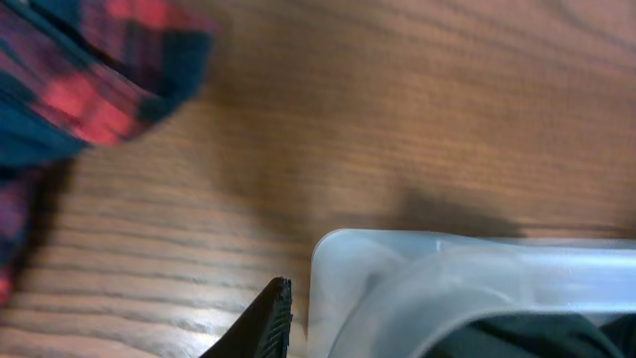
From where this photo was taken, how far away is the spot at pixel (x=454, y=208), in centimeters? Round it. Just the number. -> 20
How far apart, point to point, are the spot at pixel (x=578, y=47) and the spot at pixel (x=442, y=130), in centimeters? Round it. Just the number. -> 12
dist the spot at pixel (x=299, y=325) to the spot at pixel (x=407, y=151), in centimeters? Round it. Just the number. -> 12
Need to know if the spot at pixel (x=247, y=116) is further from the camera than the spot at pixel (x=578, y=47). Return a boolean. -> false
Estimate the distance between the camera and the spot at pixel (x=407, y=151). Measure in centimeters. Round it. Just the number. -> 20
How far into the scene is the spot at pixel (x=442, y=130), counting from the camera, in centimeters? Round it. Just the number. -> 20
